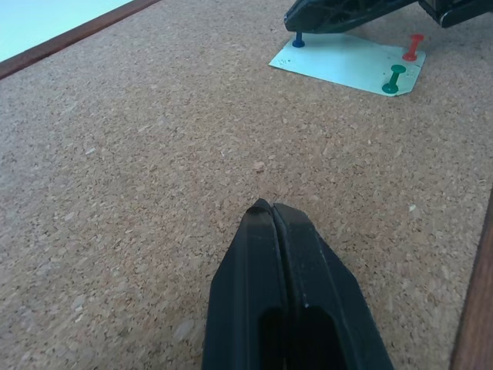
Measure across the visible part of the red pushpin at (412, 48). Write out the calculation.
Real span ~ 1.5 cm
Opposite edges: (408, 60), (418, 34)
Span in pixels = sqrt((418 - 408)**2 + (60 - 34)**2) = 28 px
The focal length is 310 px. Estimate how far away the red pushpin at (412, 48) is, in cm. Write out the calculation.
Depth = focal length * real span / span in pixels = 310 * 1.5 / 28 = 16.6 cm
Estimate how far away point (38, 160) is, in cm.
14.0
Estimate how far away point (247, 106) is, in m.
0.15
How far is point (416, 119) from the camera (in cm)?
14.0
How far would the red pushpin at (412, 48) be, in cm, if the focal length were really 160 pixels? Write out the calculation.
Depth = focal length * real span / span in pixels = 160 * 1.5 / 28 = 8.6 cm
